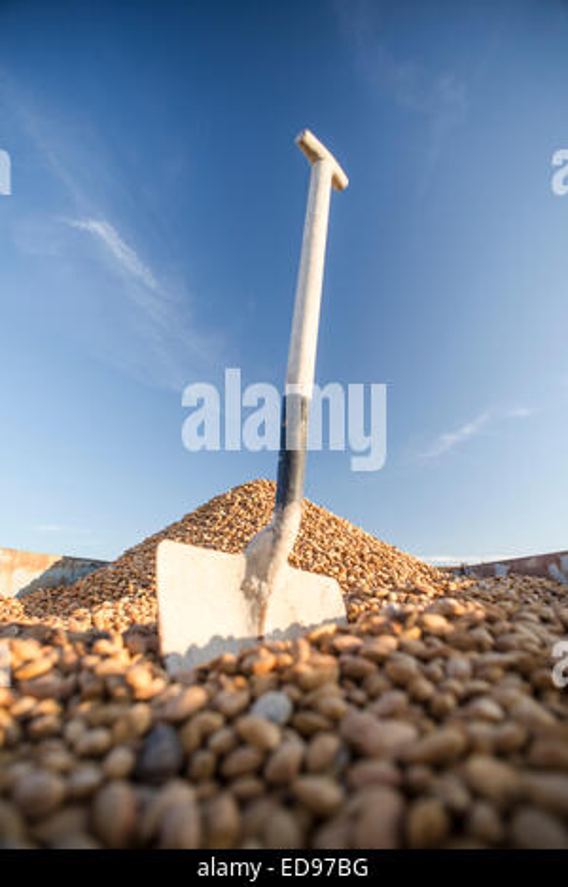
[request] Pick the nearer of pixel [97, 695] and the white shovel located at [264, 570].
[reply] Pixel [97, 695] is closest.
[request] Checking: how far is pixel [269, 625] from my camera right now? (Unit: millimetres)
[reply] I'd estimate 799 mm.
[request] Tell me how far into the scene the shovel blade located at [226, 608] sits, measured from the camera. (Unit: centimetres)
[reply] Maybe 77.2 cm.
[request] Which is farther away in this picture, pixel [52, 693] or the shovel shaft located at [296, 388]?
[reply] The shovel shaft located at [296, 388] is further.
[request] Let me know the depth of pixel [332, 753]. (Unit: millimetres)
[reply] The depth is 435 mm.
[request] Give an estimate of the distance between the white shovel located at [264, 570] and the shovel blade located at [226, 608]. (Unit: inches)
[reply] Estimated: 3.7 in.
